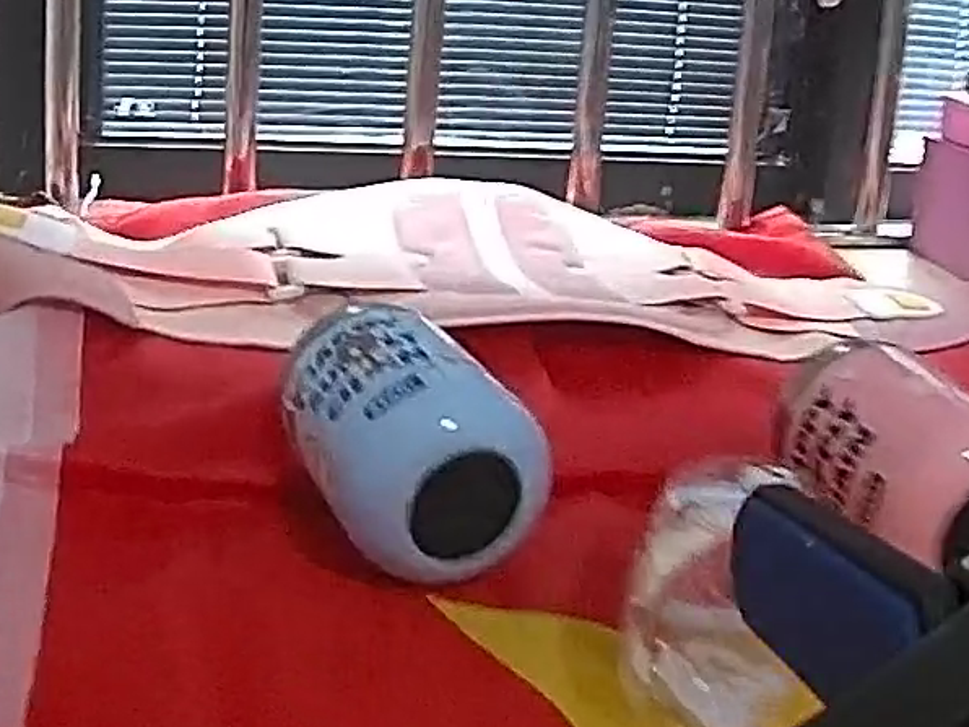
Name the side of the blue cup at column 433, row 465 where the pink cup at column 903, row 451 is, right or left.

right

Which direction, left or right as seen in the image, should the blue cup at column 433, row 465 be nudged to get it farther from the pink cup at column 903, row 451?

left

